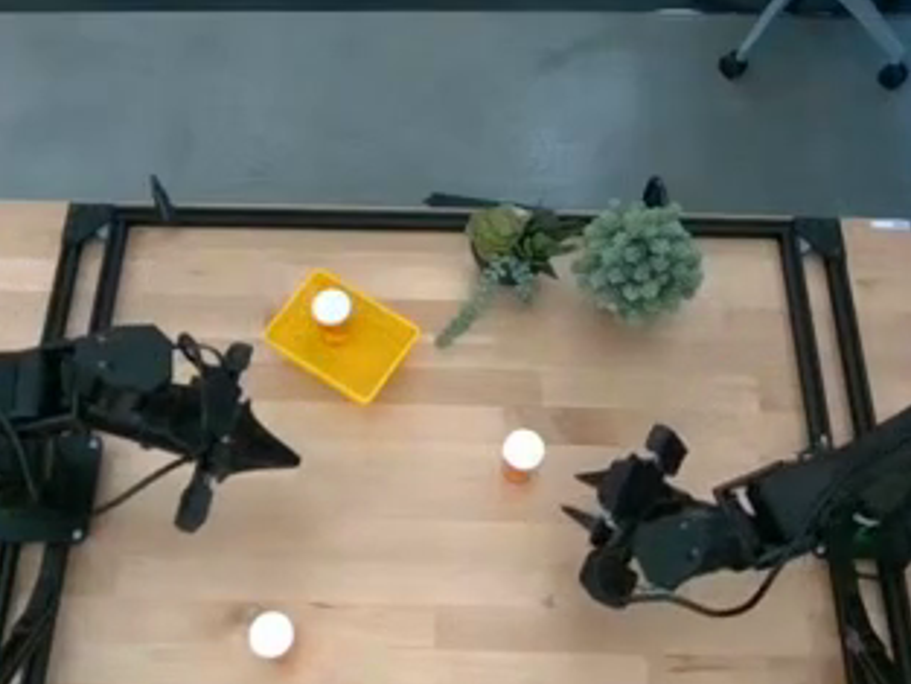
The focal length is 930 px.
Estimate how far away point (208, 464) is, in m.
0.856
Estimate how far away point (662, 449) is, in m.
0.941
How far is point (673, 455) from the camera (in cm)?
95.1
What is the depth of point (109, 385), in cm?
76.6
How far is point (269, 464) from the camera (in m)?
0.886
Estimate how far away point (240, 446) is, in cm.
85.6
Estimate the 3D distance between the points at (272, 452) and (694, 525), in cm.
39.9
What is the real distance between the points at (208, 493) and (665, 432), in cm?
45.5
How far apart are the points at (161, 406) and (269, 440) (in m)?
0.108
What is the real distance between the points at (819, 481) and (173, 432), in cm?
56.5
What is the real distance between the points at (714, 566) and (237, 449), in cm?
43.9
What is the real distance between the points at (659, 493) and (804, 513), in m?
0.140
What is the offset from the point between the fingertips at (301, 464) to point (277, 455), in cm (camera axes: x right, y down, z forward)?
-2.0, -1.0, -1.8
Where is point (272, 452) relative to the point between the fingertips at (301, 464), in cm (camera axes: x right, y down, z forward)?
-2.8, -1.2, -0.3
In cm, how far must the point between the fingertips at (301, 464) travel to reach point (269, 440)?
4.1
